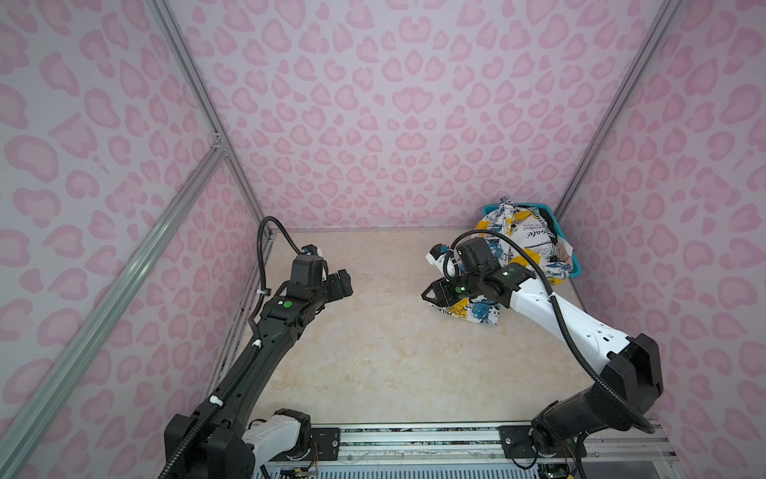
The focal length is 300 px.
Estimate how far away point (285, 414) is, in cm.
65.6
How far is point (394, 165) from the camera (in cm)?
104.8
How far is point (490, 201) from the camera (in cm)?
116.4
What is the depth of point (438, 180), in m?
1.092
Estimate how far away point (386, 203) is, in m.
1.174
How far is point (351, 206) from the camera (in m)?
1.182
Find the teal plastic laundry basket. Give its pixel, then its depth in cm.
(486, 210), 115.6 cm
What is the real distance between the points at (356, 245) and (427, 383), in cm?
58.5
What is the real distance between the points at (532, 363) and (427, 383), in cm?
32.0
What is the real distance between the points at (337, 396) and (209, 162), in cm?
76.5
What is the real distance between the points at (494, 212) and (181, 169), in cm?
95.3
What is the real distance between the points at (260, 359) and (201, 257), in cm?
56.8
